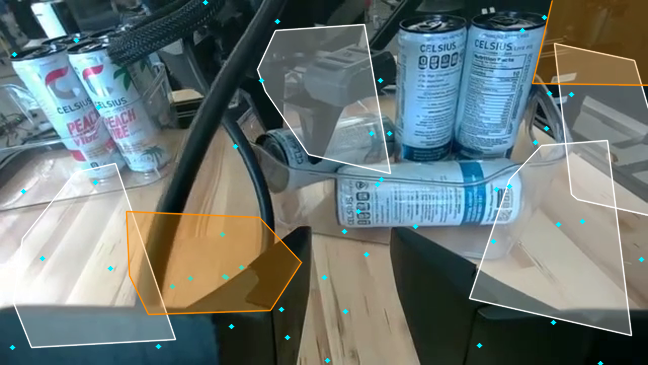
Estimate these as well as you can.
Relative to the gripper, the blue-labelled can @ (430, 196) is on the right.
